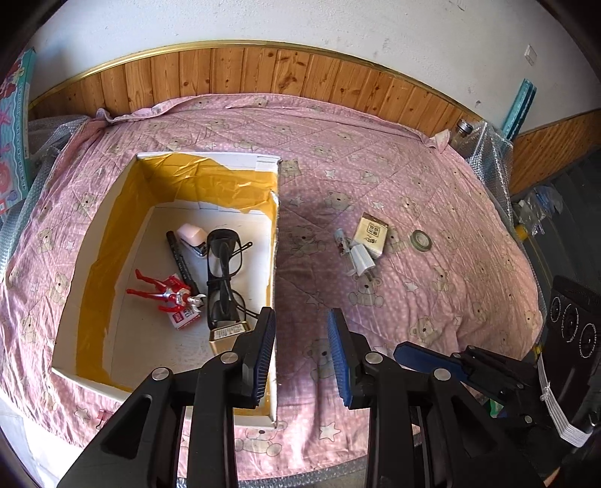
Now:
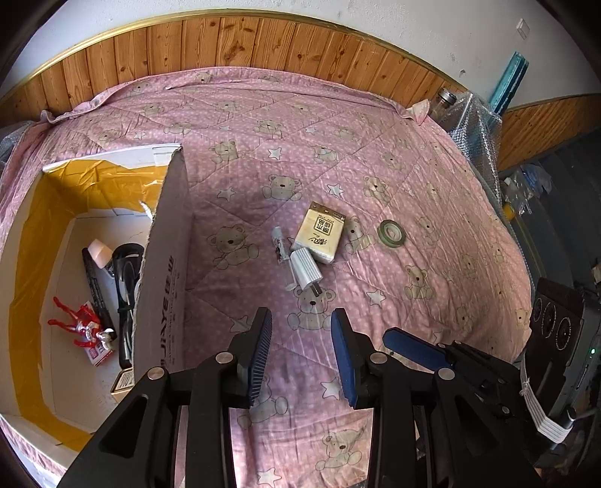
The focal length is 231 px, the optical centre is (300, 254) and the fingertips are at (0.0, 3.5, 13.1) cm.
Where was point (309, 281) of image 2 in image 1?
[365, 268]
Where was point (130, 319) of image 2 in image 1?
[224, 288]
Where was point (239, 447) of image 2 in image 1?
[309, 399]
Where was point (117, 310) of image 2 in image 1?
[206, 282]
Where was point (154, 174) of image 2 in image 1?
[250, 177]
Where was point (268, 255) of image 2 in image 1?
[333, 249]
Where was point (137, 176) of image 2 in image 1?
[234, 176]
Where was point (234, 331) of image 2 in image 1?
[309, 303]
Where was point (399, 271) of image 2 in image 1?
[428, 269]
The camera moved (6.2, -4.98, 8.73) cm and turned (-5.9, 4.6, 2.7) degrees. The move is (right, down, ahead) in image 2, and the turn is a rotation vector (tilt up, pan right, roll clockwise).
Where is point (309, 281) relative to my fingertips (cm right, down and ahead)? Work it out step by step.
Match in image 1: (365, 268)
Lens distortion: small
With the camera's turn undone = (365, 268) rotated by (5.9, -4.6, -2.7) degrees = (345, 242)
Disparity in y = 242 − 281 = -39 px
Pixels from centre = 242 − 254 = -12 px
Depth = (focal length × move down − pixels from centre × move ahead) / disparity = (231 × (-4.98) − (-12) × 8.73) / (-39) = (-1150.38 − (-104.76)) / (-39) = -1045.62 / (-39) = 26.8 cm
Right of the camera = (x − centre x) × depth / focal length = (309 − 300) × 26.8 / 231 = 1.0 cm
Down from the camera = (y − centre y) × depth / focal length = (281 − 254) × 26.8 / 231 = 3.1 cm
Offset = (right, down, depth) − fingertips = (1.0, 3.1, 26.8) − (0.0, 3.5, 13.1) = (1.0, -0.4, 13.7) cm
Would closing now pinch that exact spot? no
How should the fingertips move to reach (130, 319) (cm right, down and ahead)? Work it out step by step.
Match in image 1: (224, 288)
Lens distortion: too large to triangulate
Depth by eye ≈ 19.0 cm
Right of the camera ≈ -18.1 cm
Down from the camera ≈ 6.9 cm
Offset = (right, down, depth) − fingertips = (-18.1, 6.9, 19.0) − (0.0, 3.5, 13.1) = (-18.1, 3.4, 5.9) cm
Would closing now pinch that exact spot? no
